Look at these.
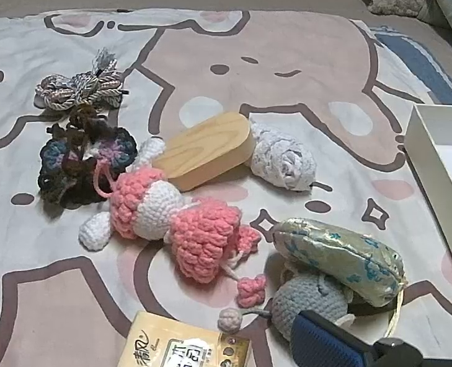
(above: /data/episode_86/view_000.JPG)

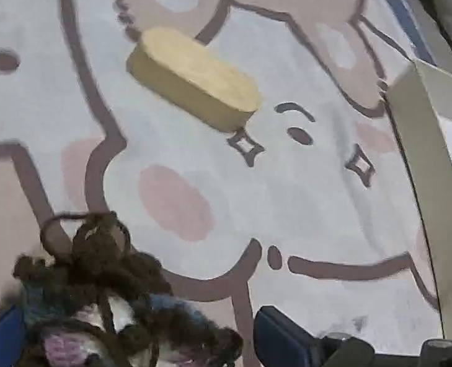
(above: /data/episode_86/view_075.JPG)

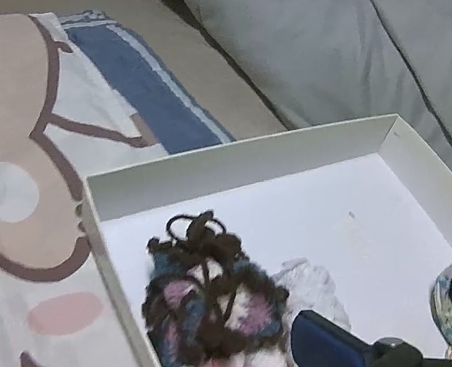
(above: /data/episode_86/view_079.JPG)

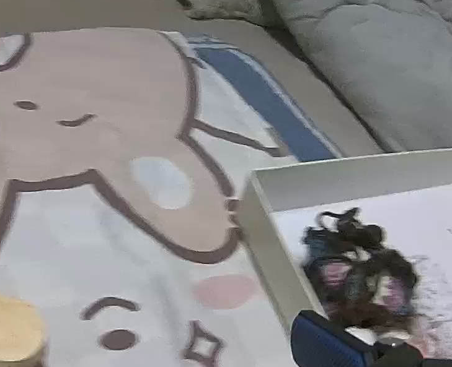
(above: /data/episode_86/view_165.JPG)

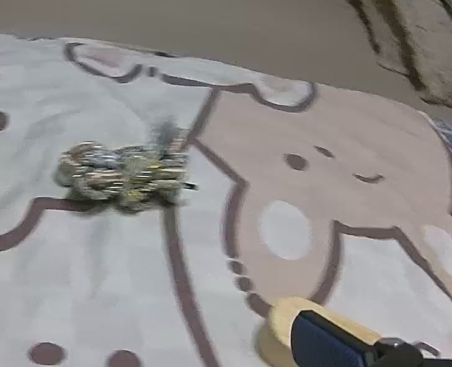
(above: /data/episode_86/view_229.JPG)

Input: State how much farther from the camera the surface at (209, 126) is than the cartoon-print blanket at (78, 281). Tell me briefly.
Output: The gap is 175 mm.
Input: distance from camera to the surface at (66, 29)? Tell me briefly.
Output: Close to 565 mm.
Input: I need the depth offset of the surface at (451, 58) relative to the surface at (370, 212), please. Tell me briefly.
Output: 333 mm.
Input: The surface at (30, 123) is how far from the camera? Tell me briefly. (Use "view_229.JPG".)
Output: Somewhere near 381 mm.
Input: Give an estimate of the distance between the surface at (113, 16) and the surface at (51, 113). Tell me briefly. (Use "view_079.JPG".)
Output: Around 272 mm.
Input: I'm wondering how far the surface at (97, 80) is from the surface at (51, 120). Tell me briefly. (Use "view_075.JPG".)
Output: I get 49 mm.
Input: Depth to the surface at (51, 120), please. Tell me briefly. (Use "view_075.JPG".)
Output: Around 243 mm.
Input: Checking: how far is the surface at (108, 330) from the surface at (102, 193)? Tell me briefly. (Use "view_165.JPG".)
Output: Roughly 118 mm.
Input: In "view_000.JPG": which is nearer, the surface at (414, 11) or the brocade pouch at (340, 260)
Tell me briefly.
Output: Going with the brocade pouch at (340, 260).
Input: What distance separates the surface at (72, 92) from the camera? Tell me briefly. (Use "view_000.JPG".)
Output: Looks like 454 mm.
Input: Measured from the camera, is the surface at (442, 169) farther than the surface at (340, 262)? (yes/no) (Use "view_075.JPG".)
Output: yes
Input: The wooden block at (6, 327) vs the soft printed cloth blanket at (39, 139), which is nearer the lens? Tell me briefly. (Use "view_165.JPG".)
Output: The wooden block is nearer the lens.
